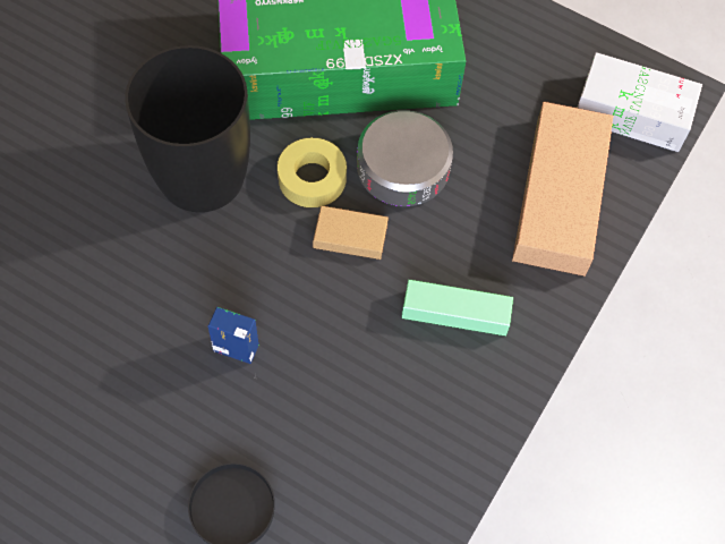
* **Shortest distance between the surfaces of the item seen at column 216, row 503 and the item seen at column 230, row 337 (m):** 0.09
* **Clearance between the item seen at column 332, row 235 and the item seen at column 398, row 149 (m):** 0.02
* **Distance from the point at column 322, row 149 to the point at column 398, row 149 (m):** 0.07
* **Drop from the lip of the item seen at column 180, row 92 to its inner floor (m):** 0.12
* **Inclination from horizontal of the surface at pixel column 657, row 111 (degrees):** 0
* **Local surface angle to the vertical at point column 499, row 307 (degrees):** 90
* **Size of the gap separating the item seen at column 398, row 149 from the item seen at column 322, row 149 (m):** 0.01
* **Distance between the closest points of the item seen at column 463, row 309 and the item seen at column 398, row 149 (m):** 0.08
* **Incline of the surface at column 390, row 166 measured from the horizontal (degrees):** 0
